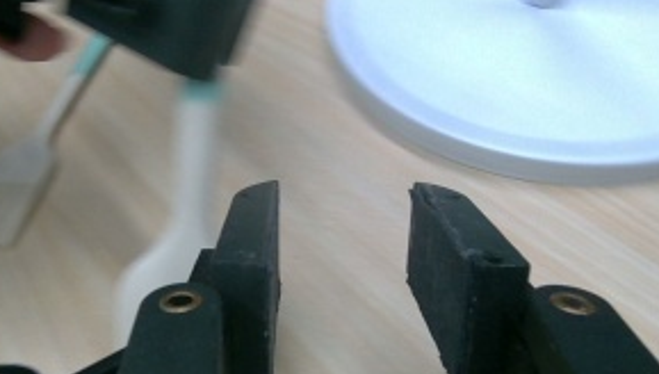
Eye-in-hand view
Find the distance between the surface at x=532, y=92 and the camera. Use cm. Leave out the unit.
20.7
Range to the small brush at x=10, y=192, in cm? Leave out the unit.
20.0
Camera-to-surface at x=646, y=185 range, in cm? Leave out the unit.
18.8
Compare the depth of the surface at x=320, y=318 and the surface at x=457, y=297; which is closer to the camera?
surface at x=457, y=297
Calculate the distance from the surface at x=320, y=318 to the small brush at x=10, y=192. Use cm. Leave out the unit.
14.2
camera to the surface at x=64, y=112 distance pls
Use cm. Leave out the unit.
23.5
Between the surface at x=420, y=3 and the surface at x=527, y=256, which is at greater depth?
surface at x=420, y=3
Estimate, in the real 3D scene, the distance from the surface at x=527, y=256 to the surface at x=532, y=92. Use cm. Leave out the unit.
7.2
